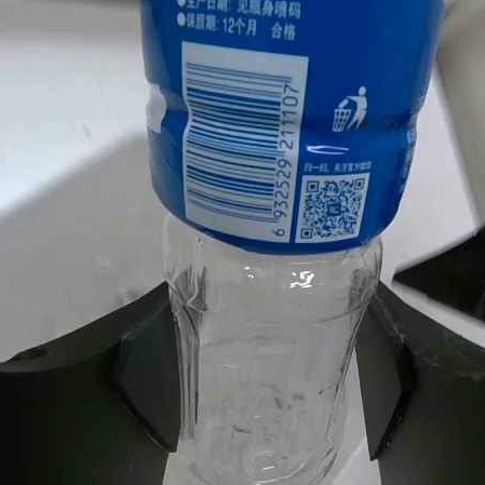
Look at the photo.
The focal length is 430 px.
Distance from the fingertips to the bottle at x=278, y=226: 7 cm.
